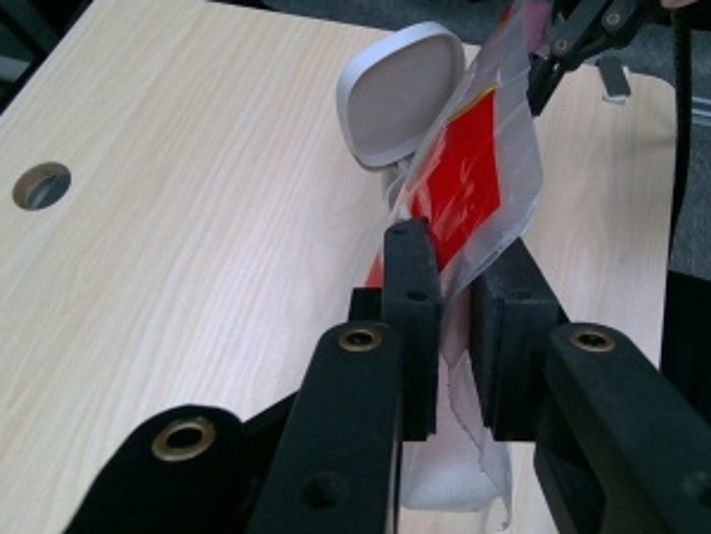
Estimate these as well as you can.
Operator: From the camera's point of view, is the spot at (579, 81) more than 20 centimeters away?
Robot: Yes
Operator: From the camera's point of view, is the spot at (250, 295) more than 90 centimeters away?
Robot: No
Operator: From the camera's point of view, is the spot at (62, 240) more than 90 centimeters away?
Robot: No
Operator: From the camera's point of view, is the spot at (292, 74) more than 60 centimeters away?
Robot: No
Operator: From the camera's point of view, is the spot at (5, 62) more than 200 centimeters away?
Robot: No
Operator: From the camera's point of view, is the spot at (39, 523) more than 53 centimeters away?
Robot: No
